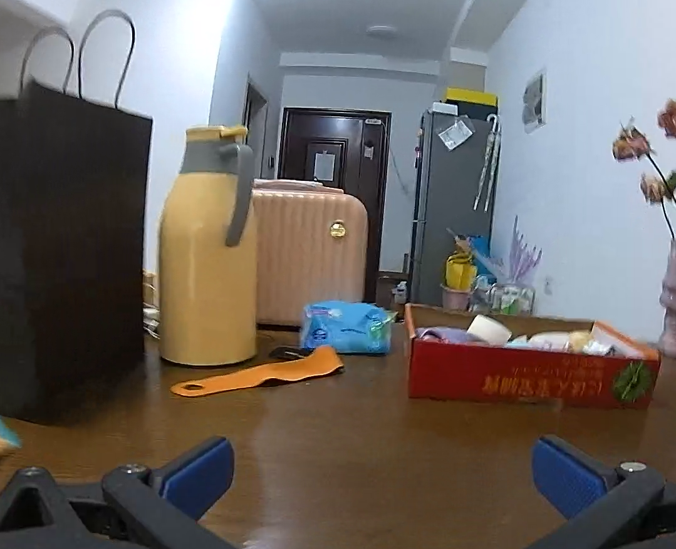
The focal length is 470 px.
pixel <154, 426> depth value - 16.2 inches
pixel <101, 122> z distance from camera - 18.4 inches
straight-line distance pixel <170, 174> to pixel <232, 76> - 37.0 inches
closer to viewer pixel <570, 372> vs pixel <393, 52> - pixel <570, 372>
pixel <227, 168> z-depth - 22.7 inches
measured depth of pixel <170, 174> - 115.3 inches
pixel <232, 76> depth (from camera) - 128.2 inches
